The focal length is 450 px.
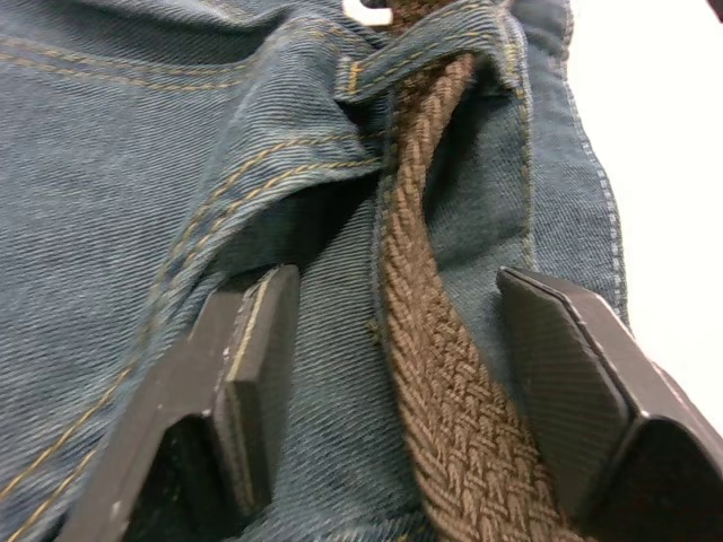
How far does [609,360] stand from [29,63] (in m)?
0.151

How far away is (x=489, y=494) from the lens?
2.80 inches

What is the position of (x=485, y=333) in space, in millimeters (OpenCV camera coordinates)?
(26, 13, 92)

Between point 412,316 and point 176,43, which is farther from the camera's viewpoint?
point 176,43

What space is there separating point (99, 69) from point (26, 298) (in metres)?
0.073

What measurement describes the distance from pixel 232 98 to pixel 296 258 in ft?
0.199

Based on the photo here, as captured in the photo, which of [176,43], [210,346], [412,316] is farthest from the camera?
[176,43]

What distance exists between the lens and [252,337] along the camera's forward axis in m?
0.064

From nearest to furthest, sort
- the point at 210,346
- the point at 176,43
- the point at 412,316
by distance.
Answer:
the point at 210,346 < the point at 412,316 < the point at 176,43

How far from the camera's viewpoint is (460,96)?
9.4 cm

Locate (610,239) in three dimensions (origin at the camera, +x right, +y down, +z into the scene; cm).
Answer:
(6.6, -0.8, 11.7)

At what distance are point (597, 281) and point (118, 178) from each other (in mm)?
120

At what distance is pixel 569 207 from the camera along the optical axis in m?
0.121

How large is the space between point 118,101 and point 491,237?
4.16 inches

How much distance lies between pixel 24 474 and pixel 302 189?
0.222 ft

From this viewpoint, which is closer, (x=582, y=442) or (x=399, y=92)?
(x=582, y=442)

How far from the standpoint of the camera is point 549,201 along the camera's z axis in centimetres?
12.1

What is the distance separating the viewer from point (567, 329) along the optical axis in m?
0.069

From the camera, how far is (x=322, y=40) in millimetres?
114

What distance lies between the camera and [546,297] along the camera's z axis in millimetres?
77

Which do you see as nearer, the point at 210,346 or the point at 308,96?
the point at 210,346

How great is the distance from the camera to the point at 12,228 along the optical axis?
3.56 inches

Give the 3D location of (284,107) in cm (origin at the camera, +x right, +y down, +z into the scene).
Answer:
(-1.8, -3.8, 10.3)
